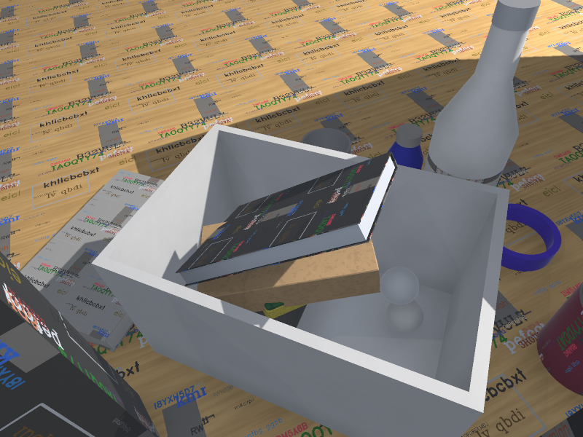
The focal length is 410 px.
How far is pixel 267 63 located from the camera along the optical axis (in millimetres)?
878

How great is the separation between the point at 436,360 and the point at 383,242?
0.135m

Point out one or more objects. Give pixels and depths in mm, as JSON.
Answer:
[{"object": "book", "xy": [296, 222], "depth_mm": 311}]

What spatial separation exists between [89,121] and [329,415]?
2.208 feet

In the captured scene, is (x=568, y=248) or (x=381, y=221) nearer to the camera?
(x=381, y=221)

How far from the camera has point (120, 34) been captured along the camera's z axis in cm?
100.9

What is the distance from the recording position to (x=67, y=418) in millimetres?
280

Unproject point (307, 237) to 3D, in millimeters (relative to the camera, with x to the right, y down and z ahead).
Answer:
(11, 13, 278)

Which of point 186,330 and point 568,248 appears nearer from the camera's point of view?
point 186,330

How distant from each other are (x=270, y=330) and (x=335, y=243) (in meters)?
0.076

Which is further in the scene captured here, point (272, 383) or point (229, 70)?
point (229, 70)

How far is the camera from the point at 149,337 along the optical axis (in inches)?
16.73

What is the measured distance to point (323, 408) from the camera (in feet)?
1.188

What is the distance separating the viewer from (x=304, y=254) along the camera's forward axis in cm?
28.9

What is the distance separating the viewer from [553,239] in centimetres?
50.7

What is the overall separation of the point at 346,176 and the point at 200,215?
185 millimetres

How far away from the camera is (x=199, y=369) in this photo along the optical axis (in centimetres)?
43.8

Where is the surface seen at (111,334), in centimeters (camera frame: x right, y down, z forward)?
(-19.8, 12.8, 45.3)
